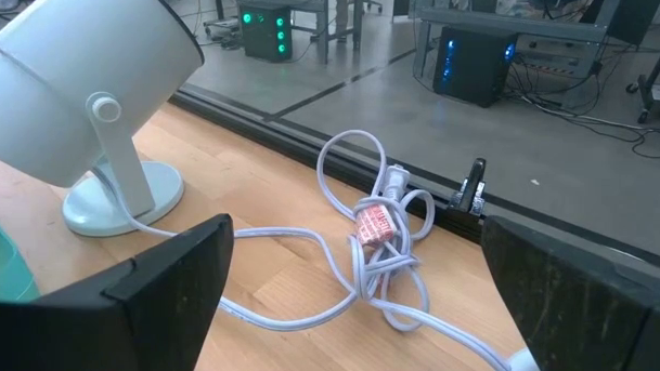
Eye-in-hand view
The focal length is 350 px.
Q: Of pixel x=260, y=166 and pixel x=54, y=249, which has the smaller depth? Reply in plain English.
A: Going with pixel x=54, y=249.
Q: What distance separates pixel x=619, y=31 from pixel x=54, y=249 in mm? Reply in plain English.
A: approx 3864 mm
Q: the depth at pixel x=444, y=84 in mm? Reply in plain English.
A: It's roughly 2752 mm from the lens.
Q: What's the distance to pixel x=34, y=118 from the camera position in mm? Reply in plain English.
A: 228 mm, roughly.
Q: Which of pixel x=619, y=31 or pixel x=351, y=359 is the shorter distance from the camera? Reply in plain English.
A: Going with pixel x=351, y=359.
